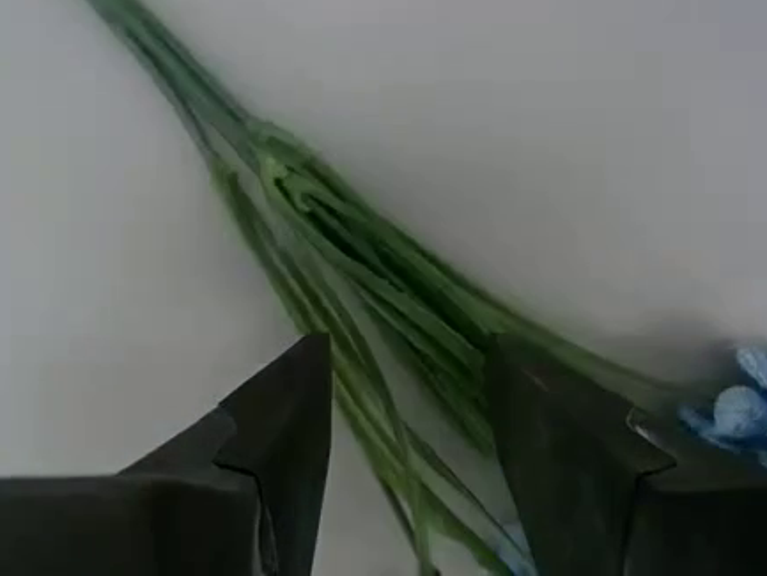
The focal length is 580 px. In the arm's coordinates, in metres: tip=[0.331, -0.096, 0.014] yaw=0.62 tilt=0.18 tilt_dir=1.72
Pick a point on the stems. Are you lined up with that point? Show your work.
Stems: pixel (433, 316)
Where the gripper would land: (402, 347)
Offset right in the picture ≈ 0.006 m
Offset up in the picture ≈ 0.007 m
Picture right, in the arm's axes = (cos(yaw), sin(yaw)) = (cos(0.62), sin(0.62)) = (0.814, 0.581)
Picture up, in the arm's axes = (-sin(yaw), cos(yaw)) = (-0.581, 0.814)
Move = offset right × picture right + offset up × picture up = 0.006 × (0.814, 0.581) + 0.007 × (-0.581, 0.814) = (0.001, 0.009) m
New position = tip + move = (0.331, -0.096) + (0.001, 0.009) = (0.332, -0.087) m
Length of the move = √(0.001² + 0.009²) = 0.009 m
Lined up (within 0.02 m)? 0.009 < 0.02, so yes
